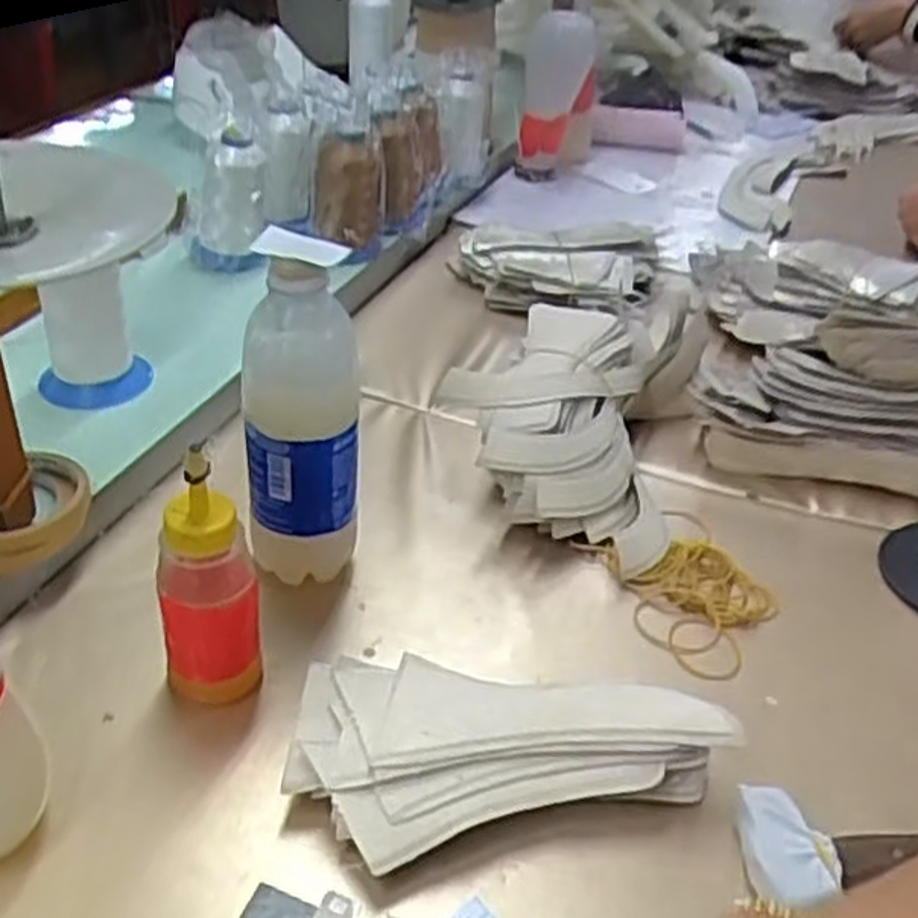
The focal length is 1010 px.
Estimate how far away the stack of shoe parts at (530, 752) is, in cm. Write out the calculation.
Endpoints: (288, 748), (700, 801)
Actual size ≈ 20.1 cm
Size in the image = √((700 - 288)² + (801 - 748)²) = 415 px
Depth = focal length · actual size / size in the image = 1010 · 20.1 / 415 = 48.9 cm
